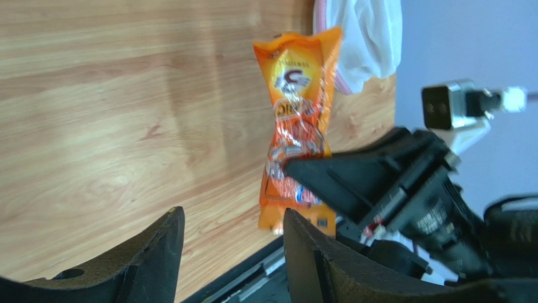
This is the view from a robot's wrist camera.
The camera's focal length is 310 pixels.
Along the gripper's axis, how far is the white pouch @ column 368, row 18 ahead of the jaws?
Roughly 31.8 cm

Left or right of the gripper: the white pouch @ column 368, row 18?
Right

